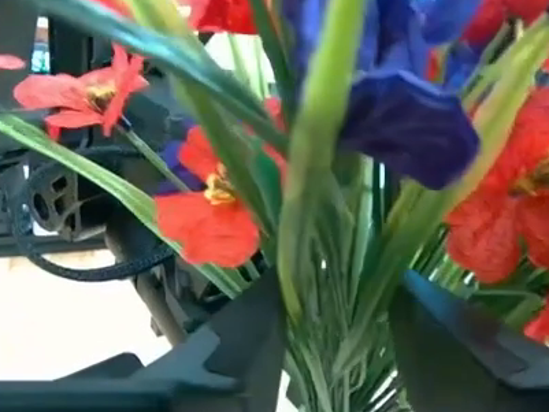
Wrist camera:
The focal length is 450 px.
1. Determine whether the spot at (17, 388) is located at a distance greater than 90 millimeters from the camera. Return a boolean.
false
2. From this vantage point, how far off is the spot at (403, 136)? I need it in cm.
approx. 6.5 centimeters
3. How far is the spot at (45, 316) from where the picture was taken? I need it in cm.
approx. 36.7 centimeters
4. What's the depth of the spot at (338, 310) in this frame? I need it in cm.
approx. 10.3 centimeters
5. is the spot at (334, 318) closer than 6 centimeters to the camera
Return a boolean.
false
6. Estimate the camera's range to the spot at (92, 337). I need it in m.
approx. 0.356 meters
